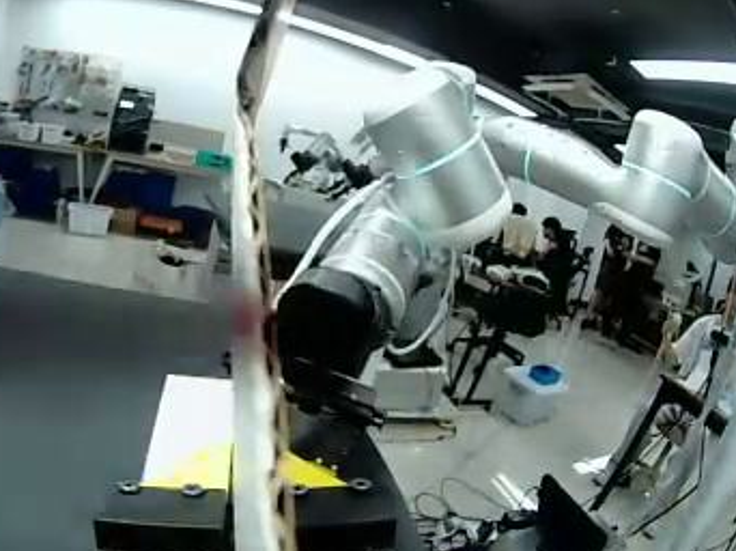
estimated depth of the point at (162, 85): 4.09 m
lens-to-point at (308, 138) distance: 4.71 m
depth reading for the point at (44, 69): 3.53 m
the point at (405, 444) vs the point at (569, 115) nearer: The point at (405, 444)
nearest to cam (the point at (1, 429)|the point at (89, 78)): The point at (1, 429)
